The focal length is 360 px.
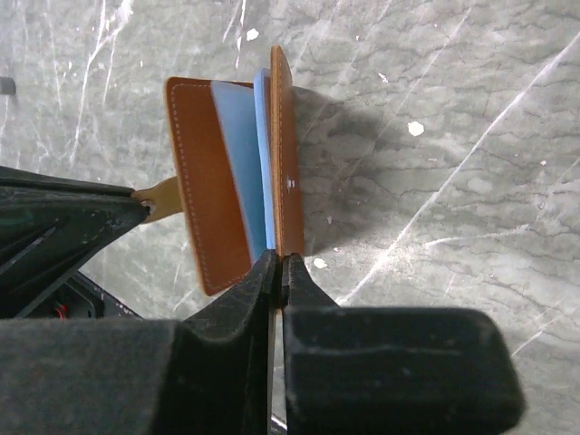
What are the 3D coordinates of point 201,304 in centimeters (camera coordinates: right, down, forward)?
(-7.7, 7.2, 28.7)

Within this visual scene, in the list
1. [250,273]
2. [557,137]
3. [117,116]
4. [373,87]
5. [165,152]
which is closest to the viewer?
[250,273]

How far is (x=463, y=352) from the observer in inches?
1.23

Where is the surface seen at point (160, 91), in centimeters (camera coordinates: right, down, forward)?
(-10.0, -9.1, 26.0)

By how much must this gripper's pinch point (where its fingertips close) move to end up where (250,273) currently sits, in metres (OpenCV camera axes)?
(-0.012, 0.002, -0.032)

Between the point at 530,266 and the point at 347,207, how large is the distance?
91mm

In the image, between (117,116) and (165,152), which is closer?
(165,152)

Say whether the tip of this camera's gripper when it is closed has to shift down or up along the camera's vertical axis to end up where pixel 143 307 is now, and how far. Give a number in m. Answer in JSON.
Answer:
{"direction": "down", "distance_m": 0.070}

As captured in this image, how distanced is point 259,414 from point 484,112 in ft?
0.490

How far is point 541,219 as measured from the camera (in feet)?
0.500

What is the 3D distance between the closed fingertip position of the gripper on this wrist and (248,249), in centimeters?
4.2

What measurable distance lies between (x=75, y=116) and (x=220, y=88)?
0.236 meters

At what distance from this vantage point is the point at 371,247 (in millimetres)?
197

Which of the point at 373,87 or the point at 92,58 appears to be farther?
the point at 92,58

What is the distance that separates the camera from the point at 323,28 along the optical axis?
7.32 inches

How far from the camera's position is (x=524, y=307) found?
163mm

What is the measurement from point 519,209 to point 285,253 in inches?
4.14

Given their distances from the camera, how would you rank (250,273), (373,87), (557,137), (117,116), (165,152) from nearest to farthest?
1. (250,273)
2. (557,137)
3. (373,87)
4. (165,152)
5. (117,116)

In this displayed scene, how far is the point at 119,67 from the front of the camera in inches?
11.01

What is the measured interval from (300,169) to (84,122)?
0.757 ft

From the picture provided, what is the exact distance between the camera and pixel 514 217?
0.518 ft

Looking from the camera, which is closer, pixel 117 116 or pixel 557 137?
pixel 557 137

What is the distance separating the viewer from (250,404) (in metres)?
0.065

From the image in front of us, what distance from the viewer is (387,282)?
19.6cm

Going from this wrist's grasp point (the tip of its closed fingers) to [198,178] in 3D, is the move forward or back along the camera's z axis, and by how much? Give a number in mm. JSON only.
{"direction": "forward", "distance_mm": 21}

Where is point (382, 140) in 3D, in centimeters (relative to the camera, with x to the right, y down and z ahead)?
(4.4, -3.8, 18.2)

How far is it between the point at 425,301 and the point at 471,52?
12.1 cm
